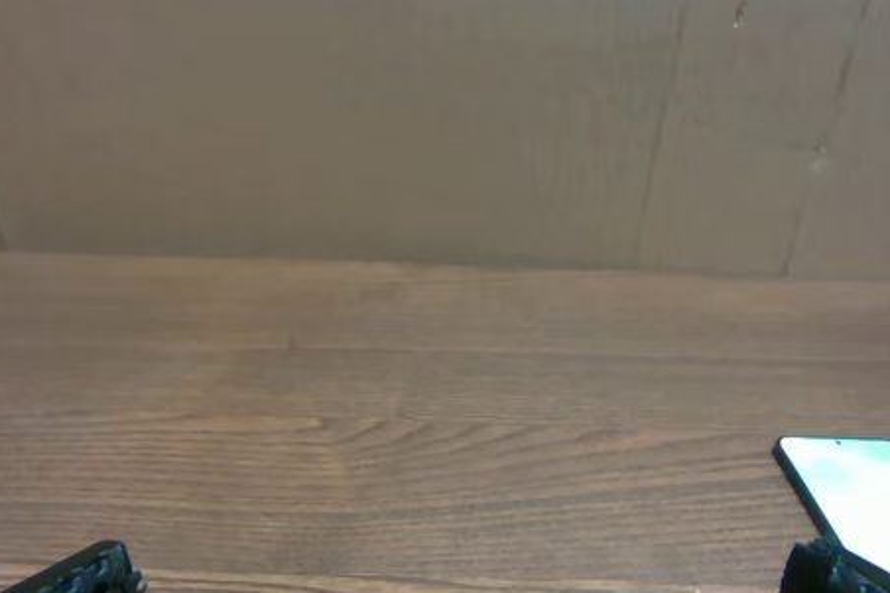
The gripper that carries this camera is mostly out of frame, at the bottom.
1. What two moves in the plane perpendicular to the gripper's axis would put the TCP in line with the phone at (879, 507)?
The gripper should go 22.7 centimeters right and 14.9 centimeters down.
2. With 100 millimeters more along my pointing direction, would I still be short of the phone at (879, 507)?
yes
